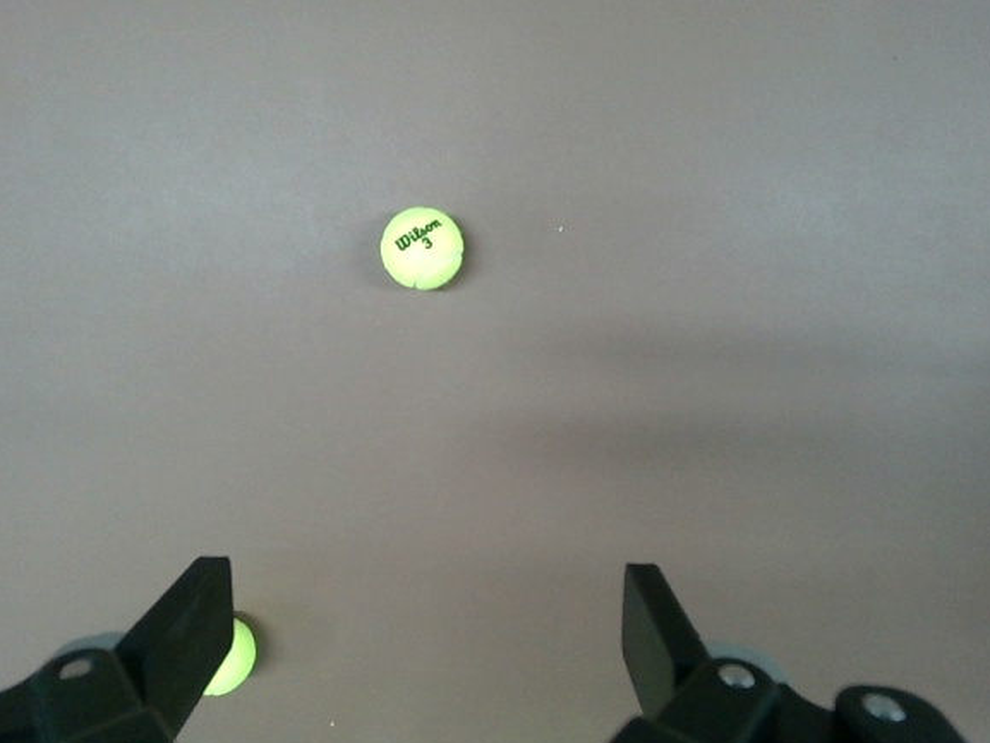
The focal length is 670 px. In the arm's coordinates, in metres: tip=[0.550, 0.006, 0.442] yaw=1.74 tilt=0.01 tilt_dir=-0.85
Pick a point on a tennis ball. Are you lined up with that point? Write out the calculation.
Tennis ball: pixel (421, 242)
Where the gripper would land: (463, 371)
Offset right in the picture ~ -0.030 m
Offset up in the picture ~ 0.114 m
Picture right, in the arm's axes = (cos(yaw), sin(yaw)) = (cos(1.74), sin(1.74)) = (-0.168, 0.986)
Picture up, in the arm's axes = (-sin(yaw), cos(yaw)) = (-0.986, -0.168)
Move = offset right * picture right + offset up * picture up = -0.030 * (-0.168, 0.986) + 0.114 * (-0.986, -0.168) = (-0.107, -0.049) m
Goal = tip + move = (0.550, 0.006) + (-0.107, -0.049) = (0.443, -0.043) m
Distance to move = sqrt((-0.107)**2 + (-0.049)**2) = 0.118 m
Lined up (within 0.02 m)? 0.118 >= 0.02, so no
